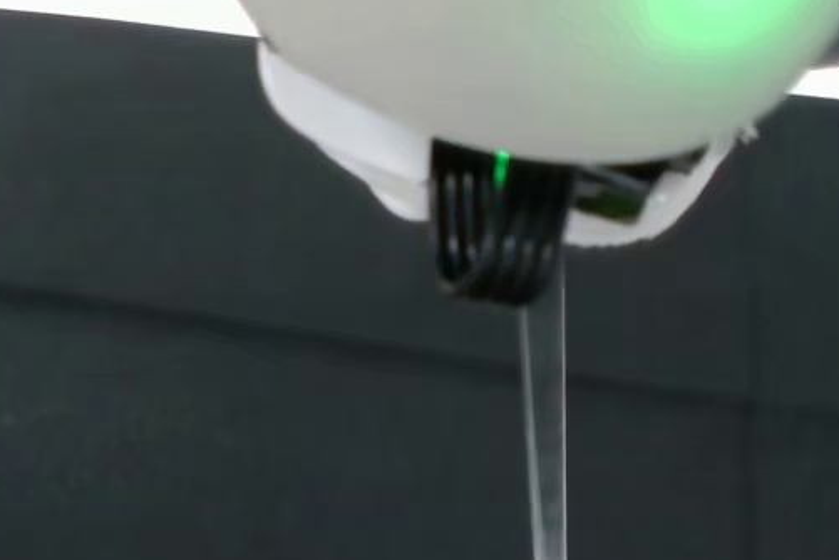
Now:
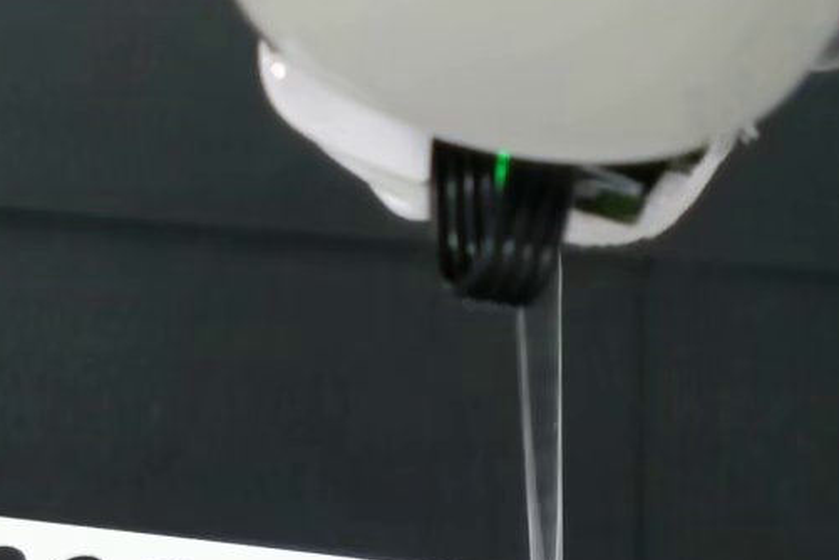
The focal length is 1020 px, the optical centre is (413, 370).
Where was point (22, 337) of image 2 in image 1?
[161, 433]
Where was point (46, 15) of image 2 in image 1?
[176, 121]
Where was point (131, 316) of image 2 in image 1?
[262, 419]
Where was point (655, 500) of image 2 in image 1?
out of view
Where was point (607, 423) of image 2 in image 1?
out of view
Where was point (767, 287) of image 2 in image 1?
out of view
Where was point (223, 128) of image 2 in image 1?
[345, 242]
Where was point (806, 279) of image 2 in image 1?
out of view
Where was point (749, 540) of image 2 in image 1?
out of view
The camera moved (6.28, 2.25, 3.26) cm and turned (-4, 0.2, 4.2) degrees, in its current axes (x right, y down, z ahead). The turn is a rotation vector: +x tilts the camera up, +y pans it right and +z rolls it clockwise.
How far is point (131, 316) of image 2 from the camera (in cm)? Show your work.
Same point in image 1: (262, 419)
Lens distortion: small
With the camera's turn undone = (262, 419) rotated by (4, -0.2, -4.2) degrees = (260, 359)
Parallax in x = 260 - 131 = 129 px
Pixels from centre = 260 - 413 = -153 px
Depth = (focal length * move right - pixels from centre * move ahead) / parallax = (1020 * 6.28 - (-153) * 3.26) / 129 = (6405.6 - (-498.78)) / 129 = 6904.38 / 129 = 53.5 cm
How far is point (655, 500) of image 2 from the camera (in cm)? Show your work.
Same point in image 1: out of view, so can't triangulate
Depth: about 44.9 cm
